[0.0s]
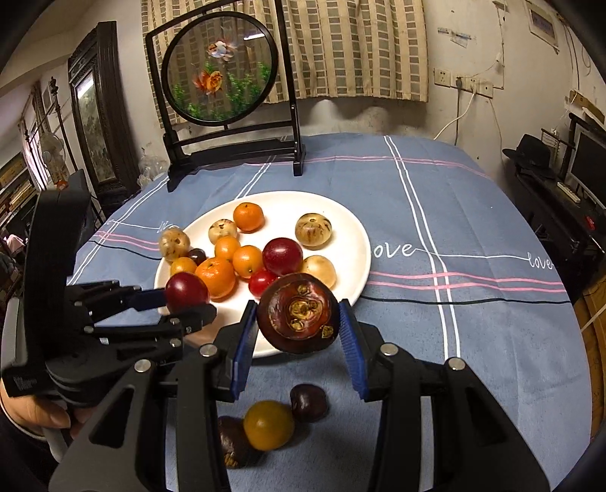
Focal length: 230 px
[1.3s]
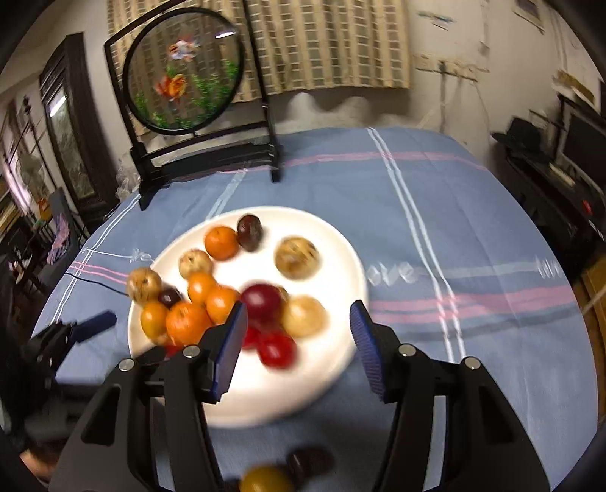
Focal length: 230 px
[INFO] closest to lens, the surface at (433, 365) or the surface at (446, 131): The surface at (433, 365).
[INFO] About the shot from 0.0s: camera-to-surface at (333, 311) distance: 10.8 cm.
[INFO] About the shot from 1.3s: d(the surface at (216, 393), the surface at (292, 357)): 11.4 cm.
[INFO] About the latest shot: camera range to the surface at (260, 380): 17.3 cm.
